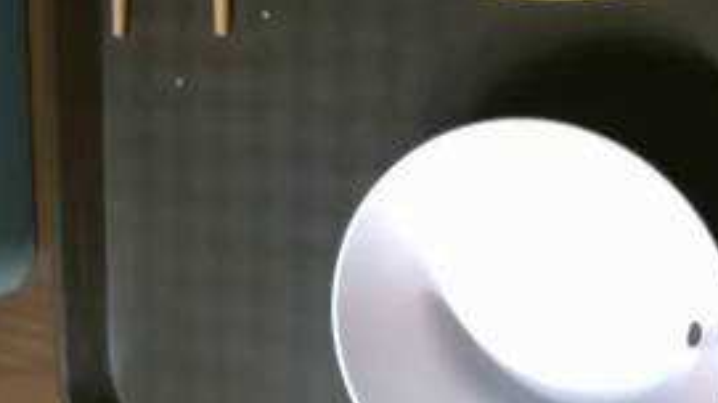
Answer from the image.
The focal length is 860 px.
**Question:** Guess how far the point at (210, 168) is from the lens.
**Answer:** around 0.341 metres

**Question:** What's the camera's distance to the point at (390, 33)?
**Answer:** around 0.297 metres

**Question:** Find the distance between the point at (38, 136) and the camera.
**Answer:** around 0.385 metres

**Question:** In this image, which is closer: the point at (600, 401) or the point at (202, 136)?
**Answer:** the point at (600, 401)

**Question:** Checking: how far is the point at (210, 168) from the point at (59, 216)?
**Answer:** around 0.073 metres

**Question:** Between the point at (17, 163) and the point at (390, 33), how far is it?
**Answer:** around 0.178 metres

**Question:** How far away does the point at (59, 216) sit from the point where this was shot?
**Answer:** around 0.370 metres

